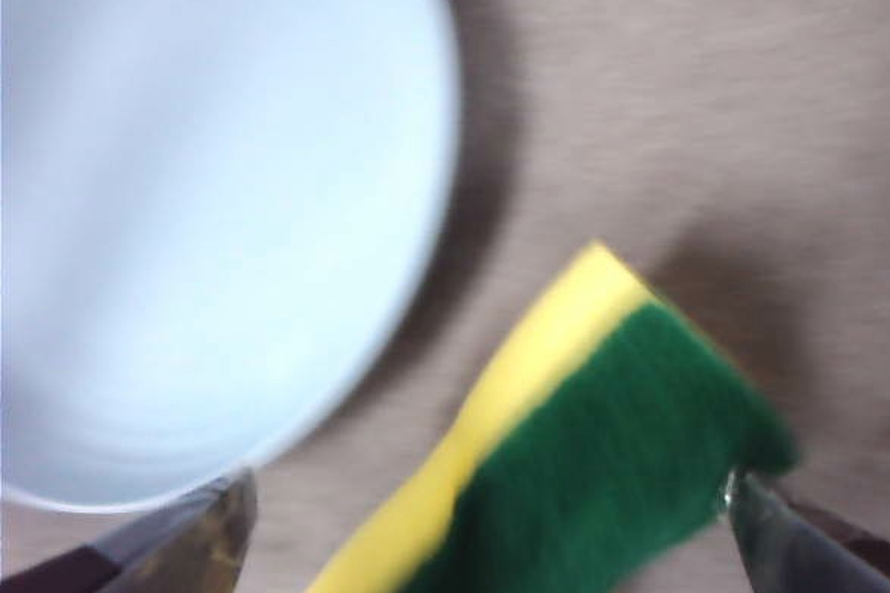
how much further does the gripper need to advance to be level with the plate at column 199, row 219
8.6 centimeters

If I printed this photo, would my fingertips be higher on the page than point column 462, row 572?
yes

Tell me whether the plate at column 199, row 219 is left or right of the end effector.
left

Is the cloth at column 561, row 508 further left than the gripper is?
no

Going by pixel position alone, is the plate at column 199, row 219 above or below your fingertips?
above

